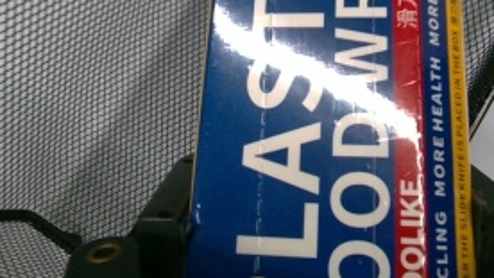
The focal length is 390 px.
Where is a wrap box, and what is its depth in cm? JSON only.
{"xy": [326, 155], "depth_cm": 7.0}
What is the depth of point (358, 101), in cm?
7.2
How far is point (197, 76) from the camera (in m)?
0.229
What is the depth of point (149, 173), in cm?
22.4
